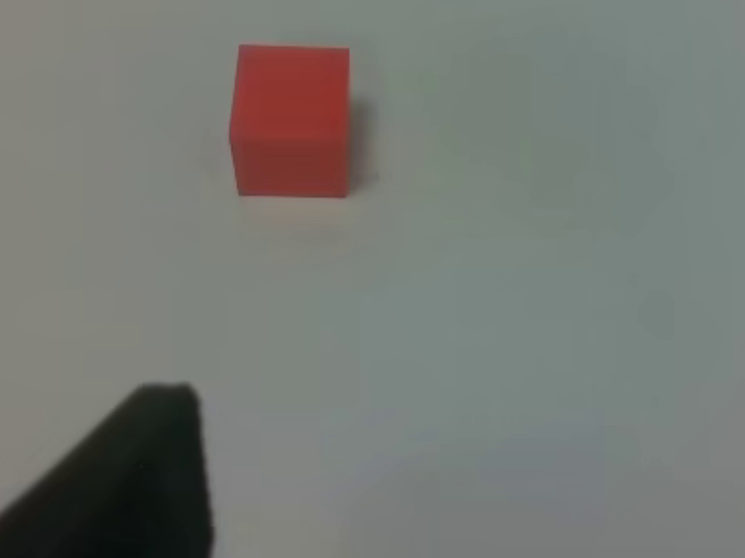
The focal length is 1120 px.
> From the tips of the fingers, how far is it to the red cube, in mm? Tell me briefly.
Distance from the fingertips to the red cube: 275 millimeters.
